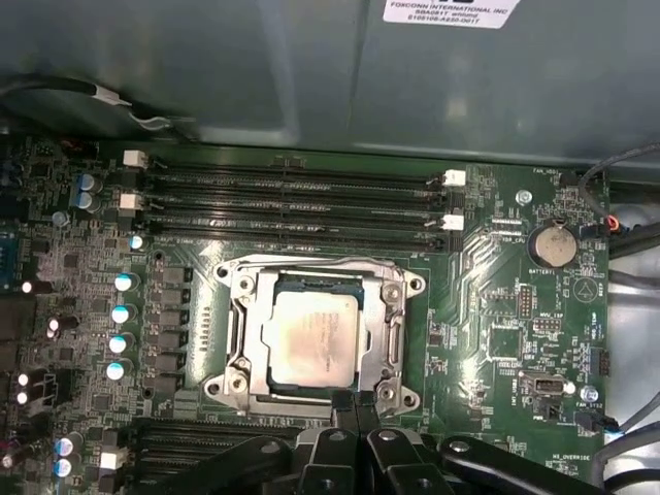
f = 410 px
Need depth of the motherboard at (x=494, y=309) from the camera.
a: 7.9 cm b: 12.6 cm c: 5.0 cm d: 19.9 cm

d

Depth to the cpu cover at (x=243, y=333), please.
a: 9.5 cm b: 19.3 cm

b

For my depth test, please say which of the point at (x=520, y=80) and the point at (x=200, y=410) is the farther object.
a: the point at (x=520, y=80) b: the point at (x=200, y=410)

b

How much distance separates the camera from the point at (x=85, y=353)?
a: 41.0 cm b: 19.6 cm

b

What's the camera's distance to the point at (x=111, y=449)?
a: 17.5 cm b: 32.4 cm c: 9.5 cm d: 60.0 cm

a

depth from camera for the point at (x=33, y=60)
a: 25.0 cm b: 13.7 cm

b

